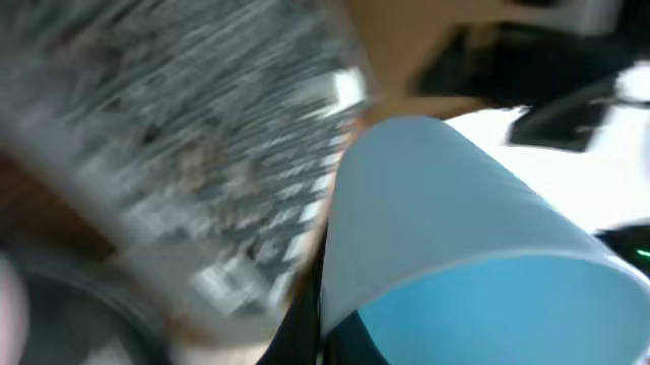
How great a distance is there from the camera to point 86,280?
9.44 inches

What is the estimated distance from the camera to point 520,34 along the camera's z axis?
0.851ft

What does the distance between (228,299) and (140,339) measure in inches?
2.90

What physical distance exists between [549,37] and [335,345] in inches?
11.02

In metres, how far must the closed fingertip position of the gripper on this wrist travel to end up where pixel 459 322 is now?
0.064

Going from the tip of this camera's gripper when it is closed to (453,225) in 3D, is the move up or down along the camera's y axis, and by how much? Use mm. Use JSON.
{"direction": "up", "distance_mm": 24}

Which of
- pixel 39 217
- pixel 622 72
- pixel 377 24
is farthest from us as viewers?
pixel 377 24

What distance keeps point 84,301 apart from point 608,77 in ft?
1.246

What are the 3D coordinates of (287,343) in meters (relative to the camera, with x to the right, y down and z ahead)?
(-0.007, 0.030, 0.062)

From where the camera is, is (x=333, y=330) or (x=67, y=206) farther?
(x=67, y=206)

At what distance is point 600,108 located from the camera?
20.8 cm

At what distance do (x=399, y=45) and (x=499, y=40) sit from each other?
0.479 m

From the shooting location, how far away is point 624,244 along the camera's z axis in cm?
35.1

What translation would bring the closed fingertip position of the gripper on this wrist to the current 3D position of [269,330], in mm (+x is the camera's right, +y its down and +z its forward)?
(-50, 98, 198)

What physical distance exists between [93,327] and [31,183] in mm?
113

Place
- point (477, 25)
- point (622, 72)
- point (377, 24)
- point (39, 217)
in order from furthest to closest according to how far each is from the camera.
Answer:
point (377, 24), point (477, 25), point (39, 217), point (622, 72)

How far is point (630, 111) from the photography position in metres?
0.211

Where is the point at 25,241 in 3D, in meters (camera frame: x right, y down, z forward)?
(-0.200, 0.039, 0.217)

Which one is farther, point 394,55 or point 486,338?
point 394,55

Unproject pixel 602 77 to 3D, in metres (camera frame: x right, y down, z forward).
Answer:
(0.167, -0.064, 0.197)

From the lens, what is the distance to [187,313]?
30.9 cm

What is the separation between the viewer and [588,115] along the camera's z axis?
8.24 inches

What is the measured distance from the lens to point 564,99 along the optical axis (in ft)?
0.659

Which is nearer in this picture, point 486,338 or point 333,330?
point 333,330

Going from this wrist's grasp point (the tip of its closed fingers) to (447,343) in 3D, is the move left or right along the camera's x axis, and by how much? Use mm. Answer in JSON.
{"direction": "right", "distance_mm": 47}

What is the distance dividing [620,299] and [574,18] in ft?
0.721

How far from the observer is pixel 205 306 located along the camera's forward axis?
0.293m
